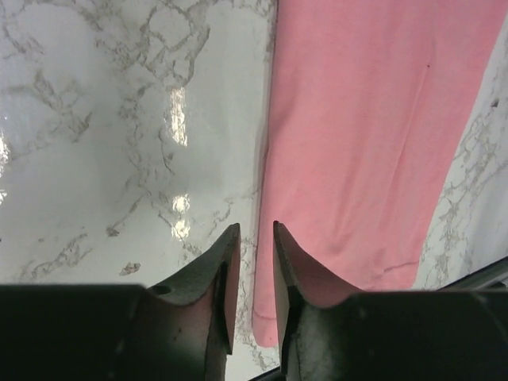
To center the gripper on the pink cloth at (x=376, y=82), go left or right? Right!
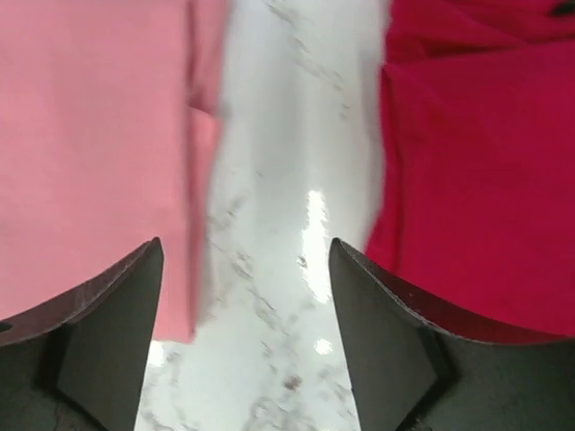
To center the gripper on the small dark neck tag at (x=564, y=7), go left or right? Right!
